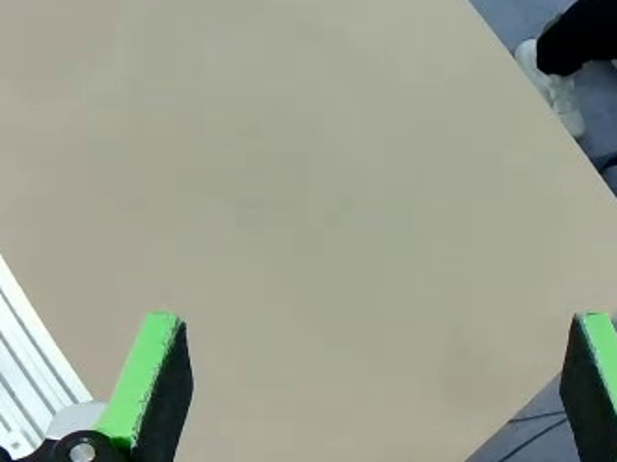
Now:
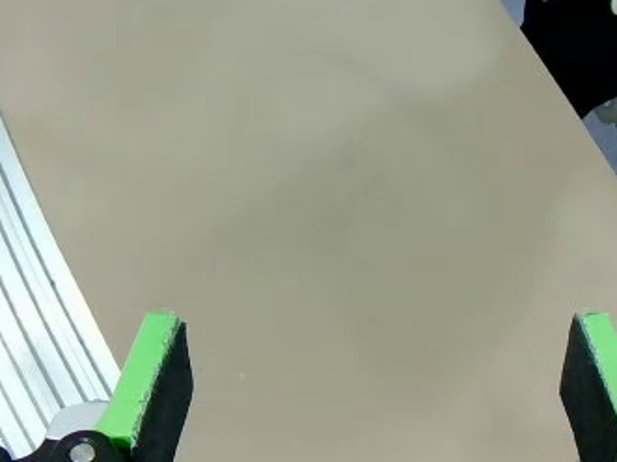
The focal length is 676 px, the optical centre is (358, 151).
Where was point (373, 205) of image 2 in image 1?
[302, 155]
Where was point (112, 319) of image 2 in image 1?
[49, 298]
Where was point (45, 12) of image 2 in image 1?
out of view
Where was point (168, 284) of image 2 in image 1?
[101, 256]
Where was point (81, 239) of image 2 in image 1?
[9, 220]
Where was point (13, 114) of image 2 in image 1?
out of view
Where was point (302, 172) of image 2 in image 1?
[227, 128]
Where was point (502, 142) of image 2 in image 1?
[429, 80]
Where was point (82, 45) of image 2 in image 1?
out of view
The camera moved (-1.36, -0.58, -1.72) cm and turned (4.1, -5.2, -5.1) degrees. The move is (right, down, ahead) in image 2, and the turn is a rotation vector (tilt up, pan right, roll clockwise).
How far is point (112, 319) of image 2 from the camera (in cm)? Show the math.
In image 1: (49, 298)
Lens distortion: too large to triangulate
Estimated depth ≈ 62.1 cm
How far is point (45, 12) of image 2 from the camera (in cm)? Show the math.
In image 1: out of view, so can't triangulate
Estimated depth ≈ 70.9 cm
